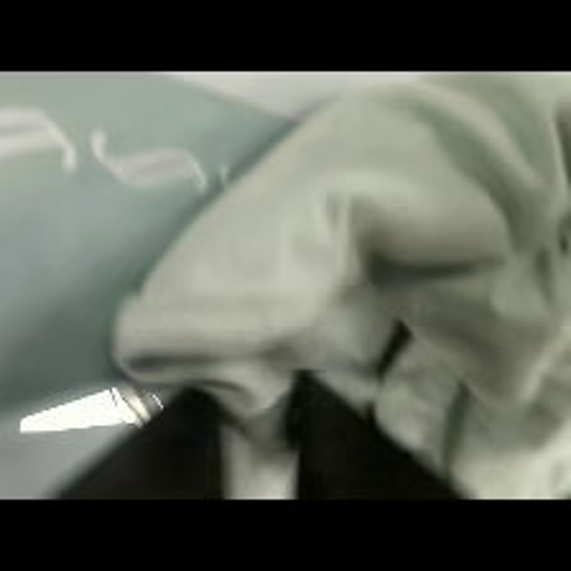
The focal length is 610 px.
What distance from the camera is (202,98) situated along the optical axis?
13.3 centimetres

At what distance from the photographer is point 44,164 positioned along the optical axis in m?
0.12

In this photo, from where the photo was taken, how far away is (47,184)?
0.12m

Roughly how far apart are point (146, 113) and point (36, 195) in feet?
0.09

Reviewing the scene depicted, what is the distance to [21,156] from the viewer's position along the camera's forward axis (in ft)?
0.38

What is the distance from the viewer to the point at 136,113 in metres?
0.13

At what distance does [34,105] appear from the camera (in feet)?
0.37

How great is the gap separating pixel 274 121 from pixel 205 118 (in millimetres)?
19

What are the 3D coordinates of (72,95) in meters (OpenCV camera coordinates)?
(-0.037, -0.038, 0.117)

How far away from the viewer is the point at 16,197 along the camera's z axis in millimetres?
119

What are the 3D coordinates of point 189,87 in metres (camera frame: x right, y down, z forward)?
(-0.016, -0.044, 0.131)

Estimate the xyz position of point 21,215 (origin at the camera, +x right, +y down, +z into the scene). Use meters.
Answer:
(-0.048, -0.016, 0.121)

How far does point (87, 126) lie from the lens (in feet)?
0.40

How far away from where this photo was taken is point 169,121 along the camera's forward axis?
0.13 meters

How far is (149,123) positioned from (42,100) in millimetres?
22

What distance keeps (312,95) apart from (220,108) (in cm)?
2.7
